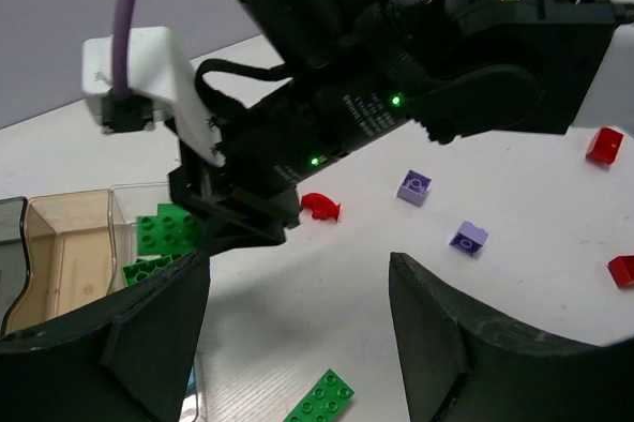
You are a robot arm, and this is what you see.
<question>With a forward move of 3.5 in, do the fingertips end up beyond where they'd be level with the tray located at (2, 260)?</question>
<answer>No</answer>
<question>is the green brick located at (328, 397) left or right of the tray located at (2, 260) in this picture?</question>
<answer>Right</answer>
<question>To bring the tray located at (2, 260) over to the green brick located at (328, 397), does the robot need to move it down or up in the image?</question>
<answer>Down</answer>
